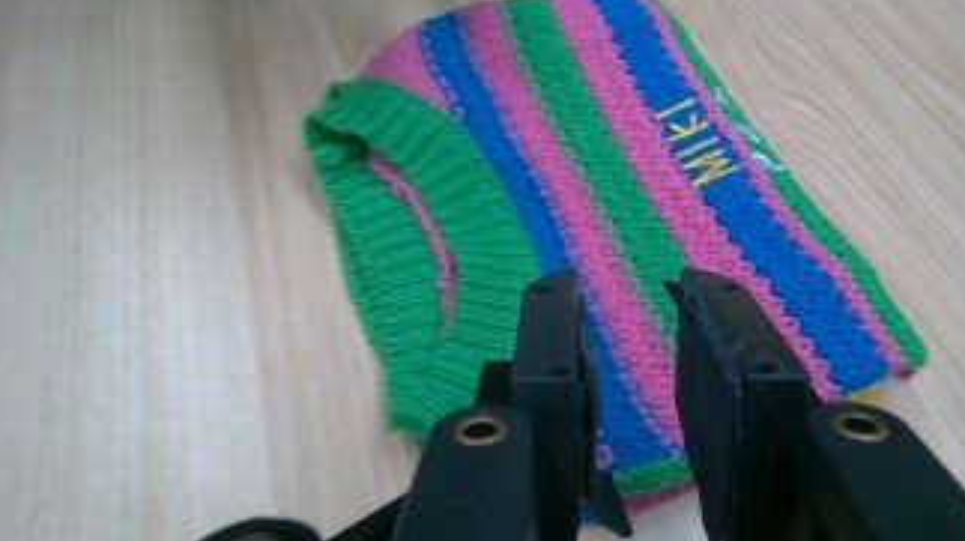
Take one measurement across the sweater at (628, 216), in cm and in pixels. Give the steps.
Real span ≈ 12.8 cm
Opposite edges: (373, 346), (770, 145)
Span in the image = √((770 − 373)² + (346 − 145)²) = 445 px
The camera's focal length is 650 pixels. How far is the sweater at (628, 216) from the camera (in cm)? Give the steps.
Distance from the camera = focal length × real span ÷ span in the image = 650 × 12.8 ÷ 445 = 18.7 cm
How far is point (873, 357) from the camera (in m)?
0.159
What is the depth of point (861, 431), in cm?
7.0
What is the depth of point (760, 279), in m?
0.171
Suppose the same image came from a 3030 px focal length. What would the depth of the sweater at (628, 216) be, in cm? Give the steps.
Distance from the camera = focal length × real span ÷ span in the image = 3030 × 12.8 ÷ 445 = 87.2 cm
